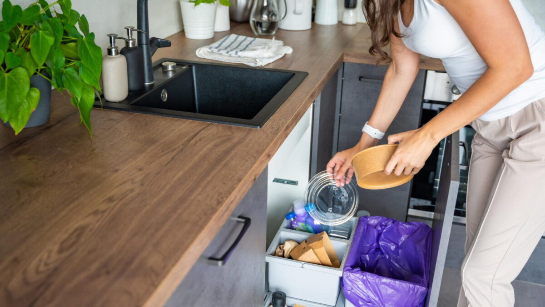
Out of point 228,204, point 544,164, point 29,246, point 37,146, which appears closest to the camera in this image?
point 29,246

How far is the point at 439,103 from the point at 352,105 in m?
0.34

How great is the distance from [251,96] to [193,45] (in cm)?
44

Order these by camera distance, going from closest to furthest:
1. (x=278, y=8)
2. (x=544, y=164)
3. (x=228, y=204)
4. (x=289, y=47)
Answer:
(x=228, y=204) → (x=544, y=164) → (x=289, y=47) → (x=278, y=8)

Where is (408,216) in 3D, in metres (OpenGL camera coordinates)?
(0.60, -0.28, -2.22)

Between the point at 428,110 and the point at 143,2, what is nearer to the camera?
the point at 143,2

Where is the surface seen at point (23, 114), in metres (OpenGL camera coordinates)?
(-0.45, 0.07, -0.91)

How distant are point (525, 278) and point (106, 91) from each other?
6.10 feet

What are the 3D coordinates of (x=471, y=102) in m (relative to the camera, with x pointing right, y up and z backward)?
(0.44, 0.11, -1.11)

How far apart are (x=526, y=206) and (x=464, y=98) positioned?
0.32 m

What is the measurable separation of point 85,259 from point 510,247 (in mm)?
1025

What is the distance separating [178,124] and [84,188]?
0.35 metres

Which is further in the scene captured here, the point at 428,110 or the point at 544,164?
the point at 428,110

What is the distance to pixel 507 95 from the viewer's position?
45.6 inches

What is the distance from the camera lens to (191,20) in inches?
80.4

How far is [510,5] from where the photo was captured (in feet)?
3.18

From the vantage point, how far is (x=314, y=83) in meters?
1.52

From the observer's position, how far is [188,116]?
1.19 meters

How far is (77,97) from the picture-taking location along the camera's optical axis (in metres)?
0.95

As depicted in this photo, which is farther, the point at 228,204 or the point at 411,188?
the point at 411,188

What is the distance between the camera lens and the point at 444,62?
1.30 metres

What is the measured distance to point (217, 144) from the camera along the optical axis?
104cm

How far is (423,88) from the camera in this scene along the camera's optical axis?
77.4 inches
